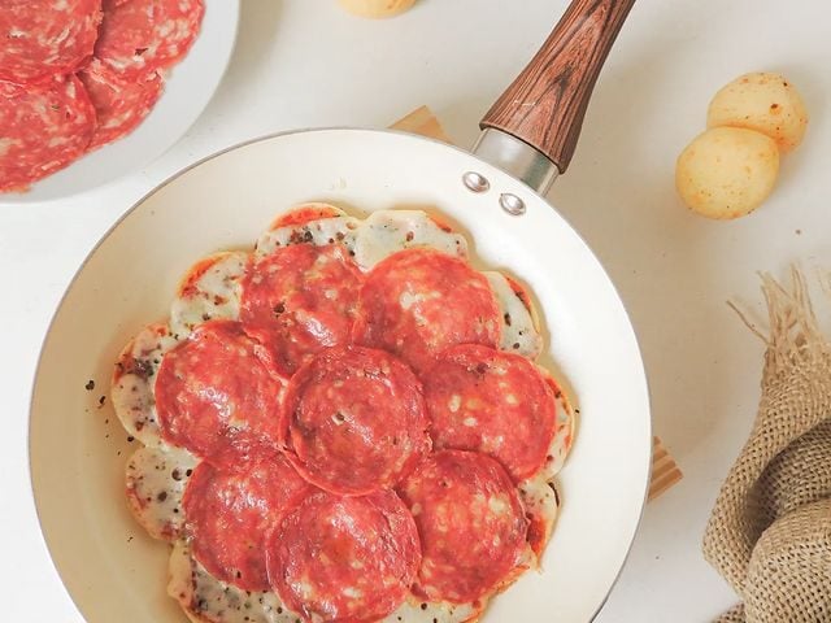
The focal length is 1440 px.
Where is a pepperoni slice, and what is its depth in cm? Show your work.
Location: (465, 525)
Opposite edges: (457, 451), (471, 600)
Size in the image = √((471 − 457)² + (600 − 451)²) = 150 px
Physical size ≈ 5.8 cm
Distance = focal length × physical size ÷ size in the image = 1440 × 5.8 ÷ 150 = 55.7 cm
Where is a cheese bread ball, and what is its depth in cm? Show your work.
Location: (727, 171)
Opposite edges: (678, 191), (778, 151)
Size in the image = √((778 − 678)² + (191 − 151)²) = 108 px
Physical size ≈ 4.4 cm
Distance = focal length × physical size ÷ size in the image = 1440 × 4.4 ÷ 108 = 58.7 cm
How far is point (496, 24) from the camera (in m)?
0.621
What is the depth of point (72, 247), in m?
0.604
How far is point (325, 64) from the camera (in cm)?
61.6
